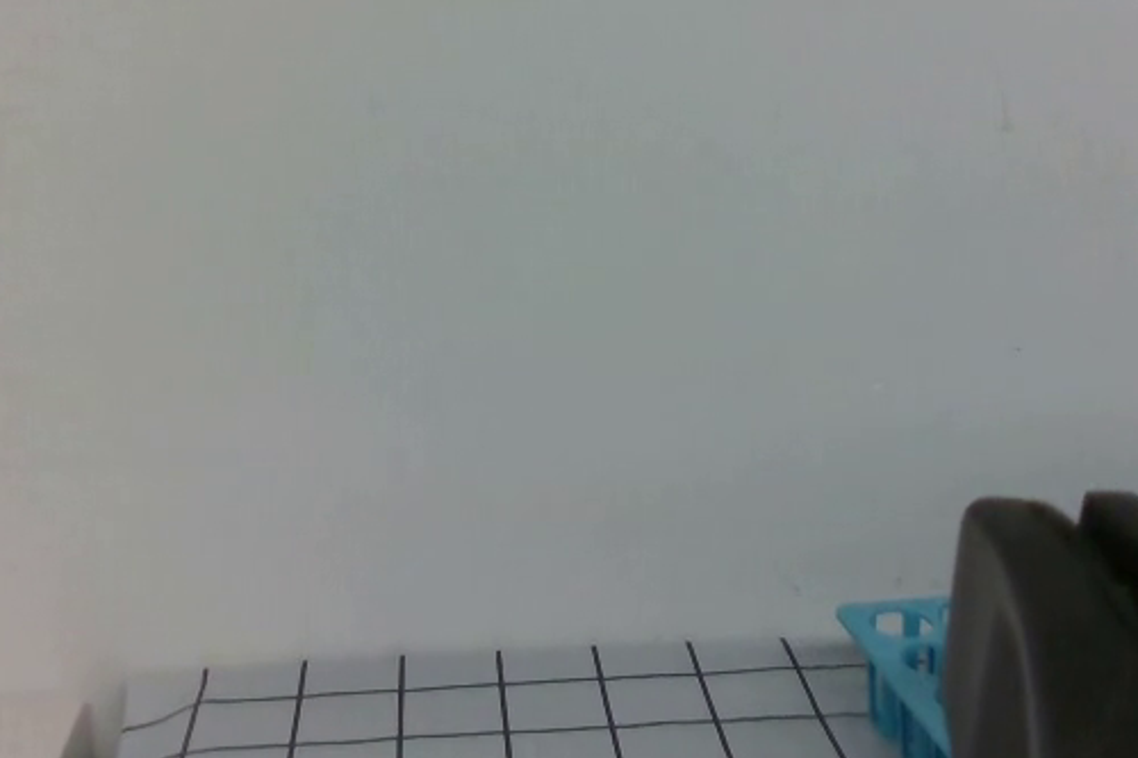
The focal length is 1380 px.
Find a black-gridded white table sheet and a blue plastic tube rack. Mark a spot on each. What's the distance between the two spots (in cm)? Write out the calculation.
Black-gridded white table sheet: at (490, 711), depth ≈ 62.8 cm
Blue plastic tube rack: at (891, 652), depth ≈ 59.0 cm
Difference in the image plane ≈ 17.5 cm
Depth difference = 62.8 - 59.0 = 3.8 cm
Straight-line distance = √(difference in the image plane² + depth difference²) = √(17.5² + 3.8²) = 17.9 cm
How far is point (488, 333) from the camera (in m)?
0.64
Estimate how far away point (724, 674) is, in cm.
65.9
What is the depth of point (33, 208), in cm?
60.4
